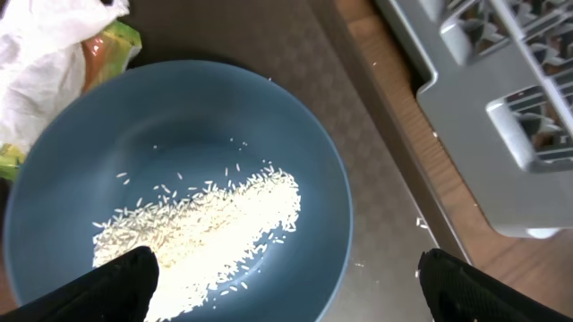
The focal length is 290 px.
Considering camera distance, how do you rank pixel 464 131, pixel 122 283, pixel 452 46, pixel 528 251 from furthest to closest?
pixel 528 251
pixel 464 131
pixel 452 46
pixel 122 283

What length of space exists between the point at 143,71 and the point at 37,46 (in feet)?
0.260

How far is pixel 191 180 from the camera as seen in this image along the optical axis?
0.734 ft

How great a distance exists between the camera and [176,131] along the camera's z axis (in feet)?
0.733

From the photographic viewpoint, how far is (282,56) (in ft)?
0.841

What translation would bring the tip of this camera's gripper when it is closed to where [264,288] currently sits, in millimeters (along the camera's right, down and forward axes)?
(-17, 63, 127)

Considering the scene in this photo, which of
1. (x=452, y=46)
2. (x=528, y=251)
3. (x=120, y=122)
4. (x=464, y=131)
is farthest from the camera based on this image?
(x=528, y=251)

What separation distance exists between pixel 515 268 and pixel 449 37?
0.751 feet

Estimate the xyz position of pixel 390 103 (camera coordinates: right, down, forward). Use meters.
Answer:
(0.097, -0.055, 0.273)

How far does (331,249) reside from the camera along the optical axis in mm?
208

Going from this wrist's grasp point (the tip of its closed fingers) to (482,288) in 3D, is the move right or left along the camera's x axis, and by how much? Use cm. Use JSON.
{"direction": "right", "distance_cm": 4.6}

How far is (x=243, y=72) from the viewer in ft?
0.641

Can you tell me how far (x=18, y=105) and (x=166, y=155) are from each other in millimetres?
94

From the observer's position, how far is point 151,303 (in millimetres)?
204

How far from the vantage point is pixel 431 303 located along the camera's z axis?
8.9 cm

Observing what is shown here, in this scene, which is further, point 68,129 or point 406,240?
point 406,240

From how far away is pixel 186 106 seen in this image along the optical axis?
0.215 metres

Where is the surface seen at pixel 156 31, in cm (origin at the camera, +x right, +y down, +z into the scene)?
(-10.9, -10.7, 23.7)

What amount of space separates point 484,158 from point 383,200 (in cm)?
9.3

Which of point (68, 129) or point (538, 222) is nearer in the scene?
point (68, 129)

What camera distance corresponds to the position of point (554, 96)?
18.5cm

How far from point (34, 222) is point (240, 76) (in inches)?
5.96

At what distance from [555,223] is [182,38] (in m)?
0.333

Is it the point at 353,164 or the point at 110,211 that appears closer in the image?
the point at 110,211

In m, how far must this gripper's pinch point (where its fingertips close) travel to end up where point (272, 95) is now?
0.134

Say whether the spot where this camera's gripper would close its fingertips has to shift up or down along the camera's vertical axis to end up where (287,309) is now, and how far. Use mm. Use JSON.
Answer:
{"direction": "down", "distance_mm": 70}

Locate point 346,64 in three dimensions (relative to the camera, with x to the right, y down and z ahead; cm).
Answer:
(5.4, -8.9, 26.6)
